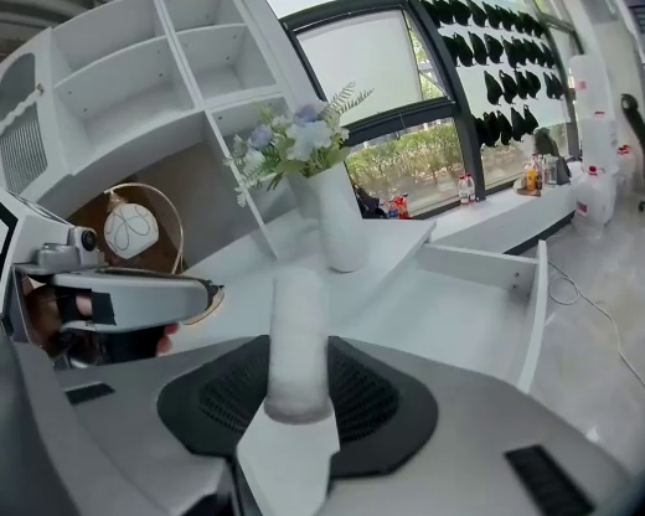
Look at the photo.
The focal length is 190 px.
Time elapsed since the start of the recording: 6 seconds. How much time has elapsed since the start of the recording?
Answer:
6 seconds.
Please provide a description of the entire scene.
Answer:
A white furniture unit with shelves and an open, apparently empty drawer stands near large, dark-framed windows, with a white vase of flowers on its surface. Bottles and other items rest along the windowsill, and rows of dark objects hang by the window at the upper right. Parts of the gripper device occupy the foreground, and a second device held by a hand is visible on the left.
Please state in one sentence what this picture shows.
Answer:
The picture shows a wide-angle view from a gripper-mounted camera of a white cabinet unit with an open drawer and a vase of flowers, in a room with large windows.
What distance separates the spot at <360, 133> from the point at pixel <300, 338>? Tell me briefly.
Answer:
About 125.3 cm.
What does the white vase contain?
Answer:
The vase contains a bouquet of pale flowers with green foliage.
